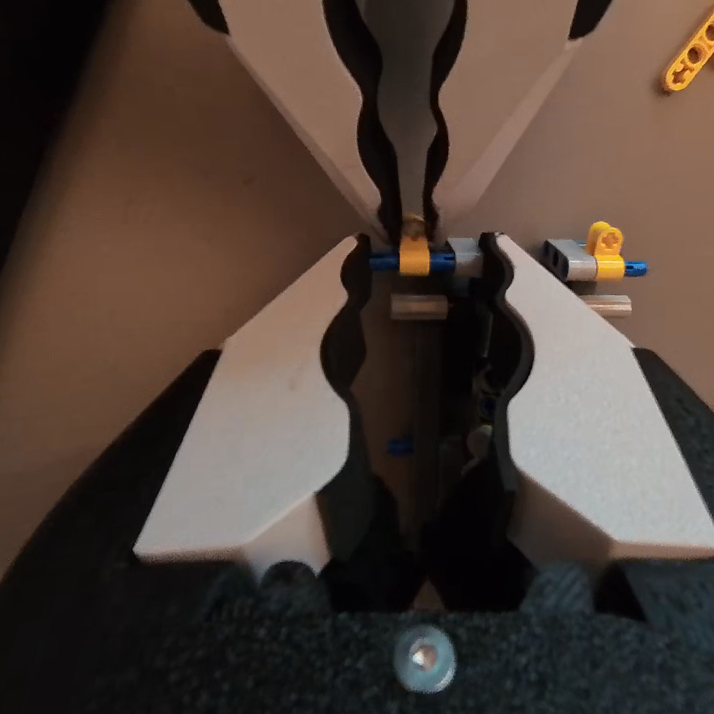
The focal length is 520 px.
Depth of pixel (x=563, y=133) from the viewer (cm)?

14.6 cm

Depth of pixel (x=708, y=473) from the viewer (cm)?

6.8 cm

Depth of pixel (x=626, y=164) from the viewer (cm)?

14.8 cm

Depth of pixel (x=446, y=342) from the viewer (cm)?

15.9 cm

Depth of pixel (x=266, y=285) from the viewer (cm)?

16.7 cm

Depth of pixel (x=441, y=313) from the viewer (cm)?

15.0 cm

